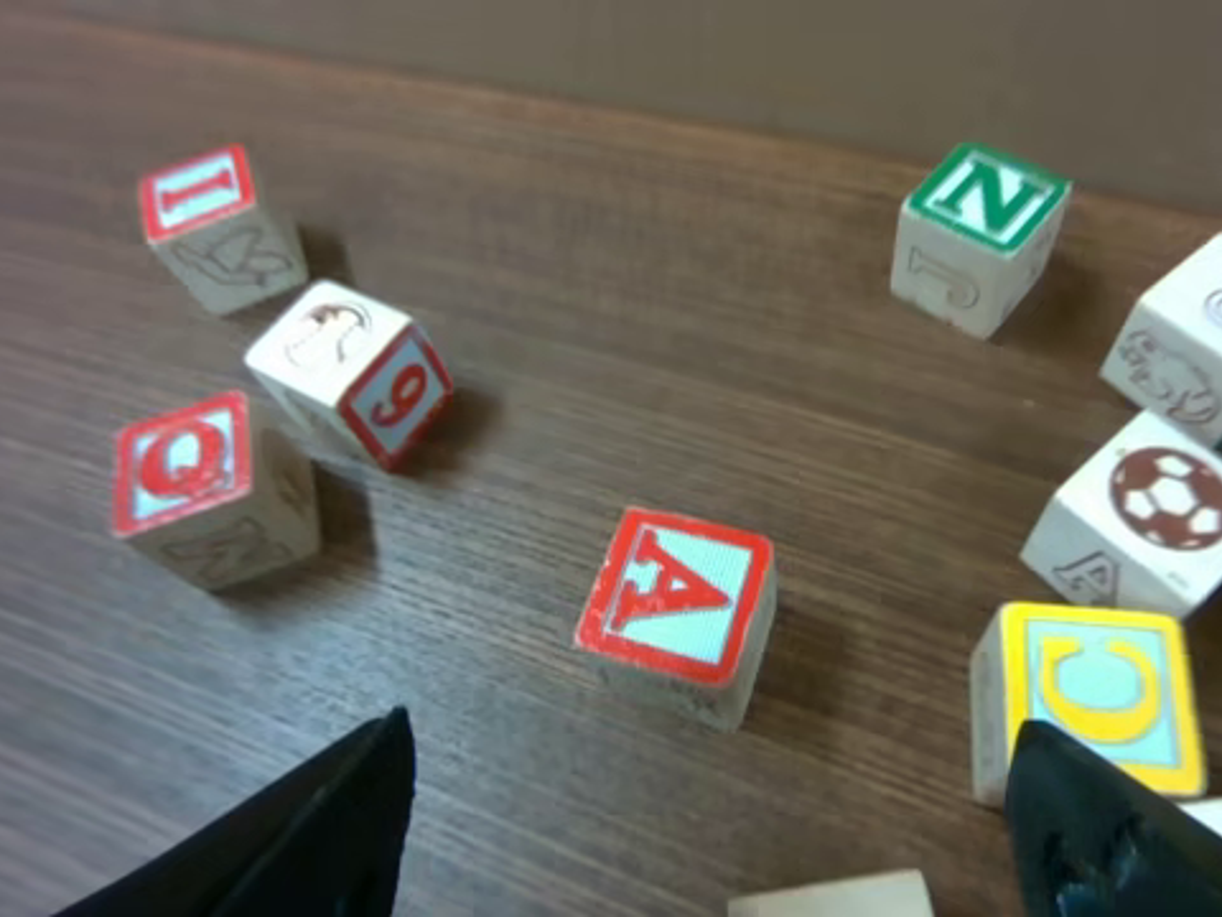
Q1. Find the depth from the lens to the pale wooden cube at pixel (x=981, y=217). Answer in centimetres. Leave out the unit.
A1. 19.0

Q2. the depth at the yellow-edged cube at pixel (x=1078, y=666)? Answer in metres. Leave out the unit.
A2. 0.135

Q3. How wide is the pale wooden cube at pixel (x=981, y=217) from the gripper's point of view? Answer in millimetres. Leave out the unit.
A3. 38

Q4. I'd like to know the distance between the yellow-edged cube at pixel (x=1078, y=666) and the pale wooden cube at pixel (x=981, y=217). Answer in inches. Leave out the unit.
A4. 4.1

